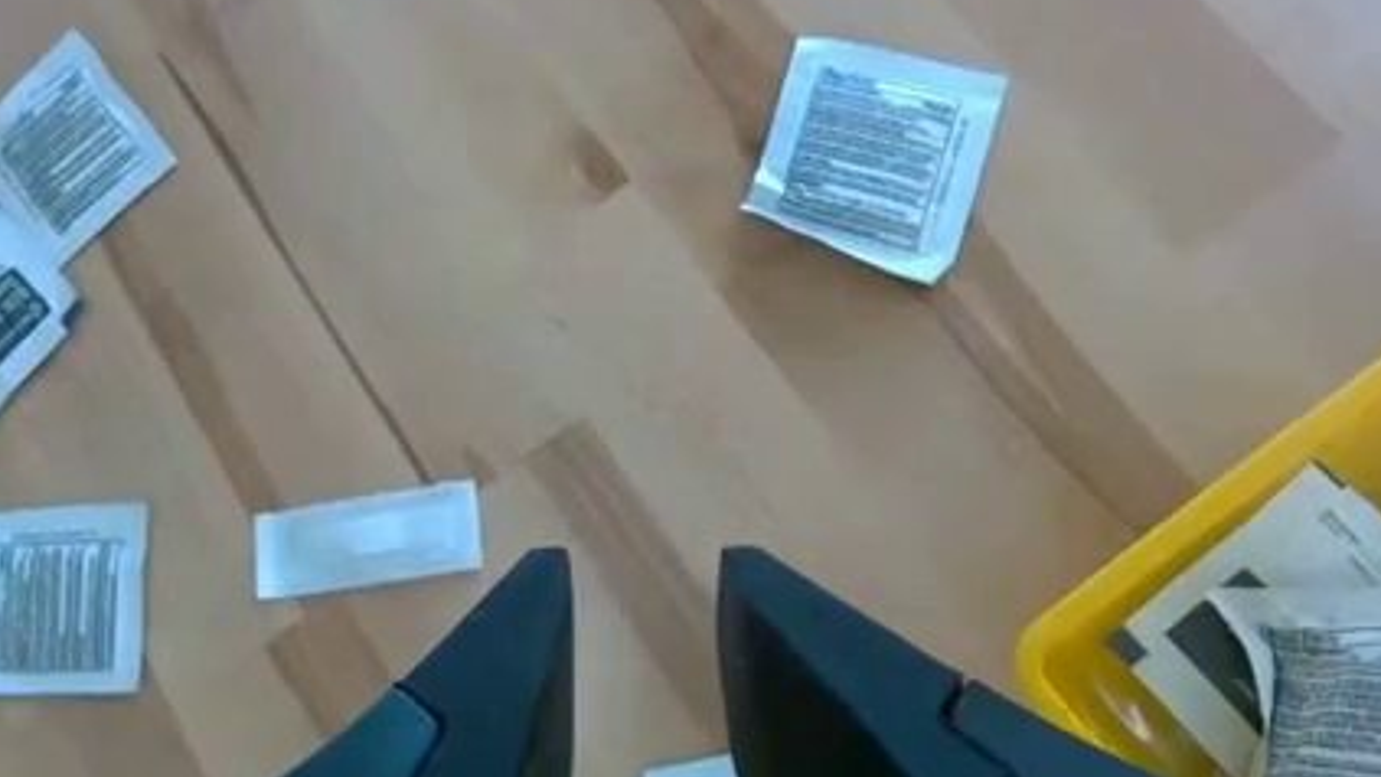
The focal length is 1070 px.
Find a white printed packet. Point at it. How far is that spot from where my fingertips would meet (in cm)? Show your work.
Where the fingertips would meet: pixel (669, 605), depth ≈ 10.9 cm
White printed packet: pixel (53, 559), depth ≈ 28.7 cm
Ahead = object depth - fingertip depth = 28.7 - 10.9 = 17.8 cm
Right of the fingertips ≈ -14.9 cm
Down from the fingertips ≈ 1.8 cm
Straight-line distance = sqrt(ahead^2 + right^2 + down^2) = sqrt(17.8^2 + (-14.9)^2 + 1.8^2) = 23.3 cm
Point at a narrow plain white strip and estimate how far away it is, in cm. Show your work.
Position in the image: (380, 540)
Edge pixels: (257, 560), (479, 523)
Apparent size = sqrt((479 - 257)^2 + (560 - 523)^2) = 225 px
True size ≈ 6.0 cm
Distance = focal length * true size / apparent size = 1070 * 6.0 / 225 = 28.5 cm
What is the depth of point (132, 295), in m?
0.299
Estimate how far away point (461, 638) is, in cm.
8.4
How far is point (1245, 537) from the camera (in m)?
0.207
